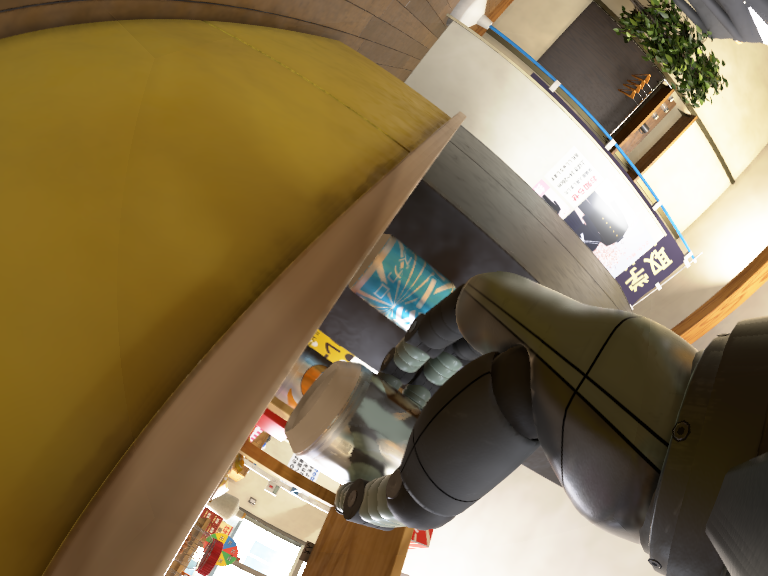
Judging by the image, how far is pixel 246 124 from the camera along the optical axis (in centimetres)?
23.9

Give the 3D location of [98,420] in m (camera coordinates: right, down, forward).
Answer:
(-0.095, 0.044, 0.079)

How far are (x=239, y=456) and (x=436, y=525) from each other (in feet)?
2.378

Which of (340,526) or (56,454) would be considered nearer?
(56,454)

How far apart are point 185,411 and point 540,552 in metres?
3.139

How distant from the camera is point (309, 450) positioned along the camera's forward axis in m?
0.154

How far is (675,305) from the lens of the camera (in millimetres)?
2362

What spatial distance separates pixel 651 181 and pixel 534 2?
2.067m

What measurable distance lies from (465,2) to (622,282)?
84.18 inches

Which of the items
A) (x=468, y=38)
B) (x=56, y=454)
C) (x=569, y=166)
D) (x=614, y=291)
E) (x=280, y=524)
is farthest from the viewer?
(x=280, y=524)

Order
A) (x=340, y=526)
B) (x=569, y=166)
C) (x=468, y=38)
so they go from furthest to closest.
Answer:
(x=569, y=166) > (x=468, y=38) > (x=340, y=526)

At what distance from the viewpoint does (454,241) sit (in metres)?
0.405

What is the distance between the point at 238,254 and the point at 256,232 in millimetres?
22

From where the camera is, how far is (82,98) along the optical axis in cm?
14.5

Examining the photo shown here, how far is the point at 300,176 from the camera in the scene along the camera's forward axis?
23.5cm

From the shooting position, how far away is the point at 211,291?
0.453 ft

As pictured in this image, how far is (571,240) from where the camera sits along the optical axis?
2.603 feet

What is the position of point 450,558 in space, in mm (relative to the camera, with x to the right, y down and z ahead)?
(682, 2776, 2667)

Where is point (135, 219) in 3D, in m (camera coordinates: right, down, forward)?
(-0.121, -0.033, 0.132)

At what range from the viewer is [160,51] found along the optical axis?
23.9 centimetres

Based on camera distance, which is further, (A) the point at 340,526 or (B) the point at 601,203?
(B) the point at 601,203

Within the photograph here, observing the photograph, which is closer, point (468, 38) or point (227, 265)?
point (227, 265)

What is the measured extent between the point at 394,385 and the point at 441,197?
9.68 inches
